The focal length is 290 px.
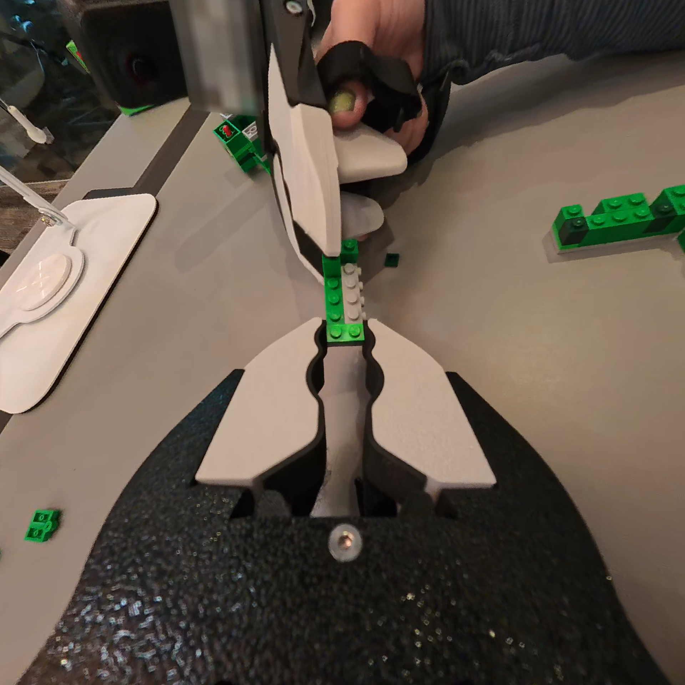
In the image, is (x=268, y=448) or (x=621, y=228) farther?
(x=621, y=228)

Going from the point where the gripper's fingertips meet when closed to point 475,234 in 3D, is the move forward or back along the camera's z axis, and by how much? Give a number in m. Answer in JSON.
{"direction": "forward", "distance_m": 0.026}

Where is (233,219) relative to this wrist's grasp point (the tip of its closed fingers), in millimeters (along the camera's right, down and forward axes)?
(-93, -95, 100)

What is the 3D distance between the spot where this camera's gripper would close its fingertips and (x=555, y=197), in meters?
0.143

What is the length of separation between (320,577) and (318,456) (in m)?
0.029

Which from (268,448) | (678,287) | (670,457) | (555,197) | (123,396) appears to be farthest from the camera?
(123,396)

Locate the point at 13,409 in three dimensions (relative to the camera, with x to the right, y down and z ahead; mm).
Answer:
(-255, 52, 223)

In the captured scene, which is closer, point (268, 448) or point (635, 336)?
point (268, 448)

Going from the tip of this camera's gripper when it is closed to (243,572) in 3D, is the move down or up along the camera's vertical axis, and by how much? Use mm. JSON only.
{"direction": "down", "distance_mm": 46}

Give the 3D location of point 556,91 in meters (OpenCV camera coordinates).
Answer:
(0.144, -0.169, 0.194)

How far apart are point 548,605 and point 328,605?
3.3 cm

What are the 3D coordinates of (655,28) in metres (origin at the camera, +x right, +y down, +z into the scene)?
(0.174, -0.175, 0.160)

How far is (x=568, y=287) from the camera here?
0.143 m

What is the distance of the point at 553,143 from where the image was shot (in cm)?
17.8

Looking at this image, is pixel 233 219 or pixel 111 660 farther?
pixel 233 219

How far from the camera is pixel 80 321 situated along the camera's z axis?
24.3 centimetres

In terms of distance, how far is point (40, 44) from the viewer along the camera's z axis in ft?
6.962

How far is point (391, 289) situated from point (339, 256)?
5.3 cm

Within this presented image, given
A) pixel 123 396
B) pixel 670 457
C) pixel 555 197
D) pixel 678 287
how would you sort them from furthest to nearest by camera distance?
pixel 123 396 → pixel 555 197 → pixel 678 287 → pixel 670 457

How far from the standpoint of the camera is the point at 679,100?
0.164 m

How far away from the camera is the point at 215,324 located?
0.203 meters

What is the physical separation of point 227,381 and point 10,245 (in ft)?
9.831

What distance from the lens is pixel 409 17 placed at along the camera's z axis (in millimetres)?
148

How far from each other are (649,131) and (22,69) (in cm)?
350.4

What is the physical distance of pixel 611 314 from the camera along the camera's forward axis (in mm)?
132

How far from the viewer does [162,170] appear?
314mm

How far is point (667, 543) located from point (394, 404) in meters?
0.112
